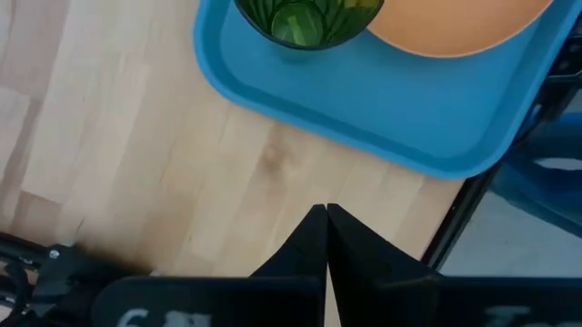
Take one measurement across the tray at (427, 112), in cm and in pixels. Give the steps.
Real size ≈ 35.1 cm
Opposite edges: (216, 89), (537, 89)
Size in the image = 537 - 216 = 321 px
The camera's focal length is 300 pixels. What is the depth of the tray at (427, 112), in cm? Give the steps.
Distance from the camera = focal length * real size / size in the image = 300 * 35.1 / 321 = 32.8 cm
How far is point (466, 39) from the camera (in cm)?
31.8
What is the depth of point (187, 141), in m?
0.331
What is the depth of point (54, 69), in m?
0.306
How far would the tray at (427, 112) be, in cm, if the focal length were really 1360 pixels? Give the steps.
Distance from the camera = focal length * real size / size in the image = 1360 * 35.1 / 321 = 148.7 cm
